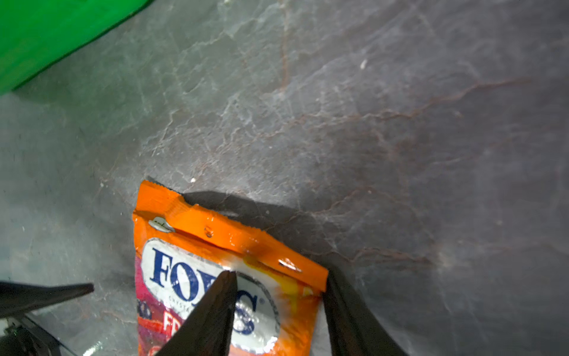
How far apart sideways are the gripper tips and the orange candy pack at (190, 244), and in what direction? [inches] About 1.9 in left.
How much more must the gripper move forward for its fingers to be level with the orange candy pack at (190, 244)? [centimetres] The orange candy pack at (190, 244) is 1.5 cm ahead.
